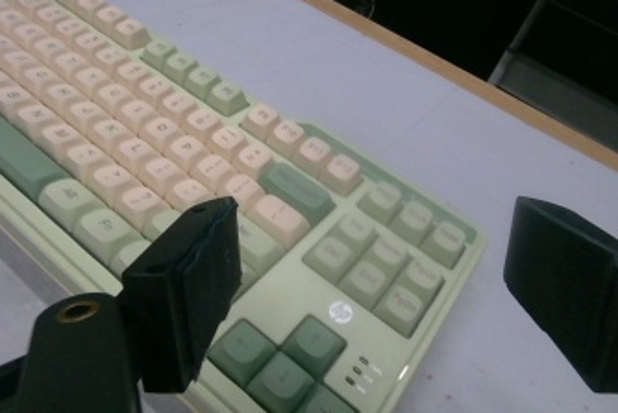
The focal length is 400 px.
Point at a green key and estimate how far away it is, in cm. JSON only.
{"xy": [285, 184], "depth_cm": 19.9}
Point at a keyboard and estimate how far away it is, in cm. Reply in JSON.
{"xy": [106, 132], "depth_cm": 19.7}
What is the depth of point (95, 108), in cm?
20.8
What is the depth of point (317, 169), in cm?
21.4
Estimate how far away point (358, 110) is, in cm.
33.3
